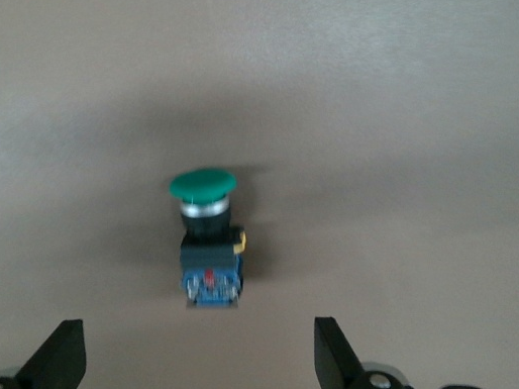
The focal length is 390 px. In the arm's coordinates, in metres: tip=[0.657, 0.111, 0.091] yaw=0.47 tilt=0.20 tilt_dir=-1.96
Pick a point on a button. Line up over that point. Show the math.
Button: at (206, 238)
Where the gripper would land: (223, 255)
Gap right in the picture ≈ -0.012 m
Gap up in the picture ≈ 0.007 m
Picture right, in the arm's axes = (cos(yaw), sin(yaw)) = (cos(0.47), sin(0.47)) = (0.892, 0.453)
Picture up, in the arm's axes = (-sin(yaw), cos(yaw)) = (-0.453, 0.892)
Move = gap right × picture right + gap up × picture up = -0.012 × (0.892, 0.453) + 0.007 × (-0.453, 0.892) = (-0.014, 0.001) m
Goal = tip + move = (0.657, 0.111) + (-0.014, 0.001) = (0.643, 0.112) m
Distance to move = √((-0.014)² + 0.001²) = 0.014 m
Already lined up (within 0.02 m)? 0.014 < 0.02, so yes
